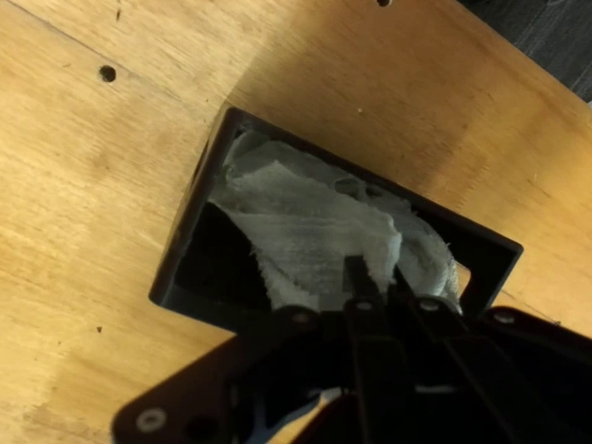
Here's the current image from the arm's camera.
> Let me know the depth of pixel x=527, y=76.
Looks like 30.9 centimeters.
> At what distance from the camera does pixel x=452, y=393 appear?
The depth is 9.6 centimeters.
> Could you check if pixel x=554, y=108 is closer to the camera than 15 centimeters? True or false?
false
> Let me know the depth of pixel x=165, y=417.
Somewhere near 8.4 centimeters.
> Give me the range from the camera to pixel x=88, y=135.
Pixel x=88, y=135 sits about 27.3 centimeters away.
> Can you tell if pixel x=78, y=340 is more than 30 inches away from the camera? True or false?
false
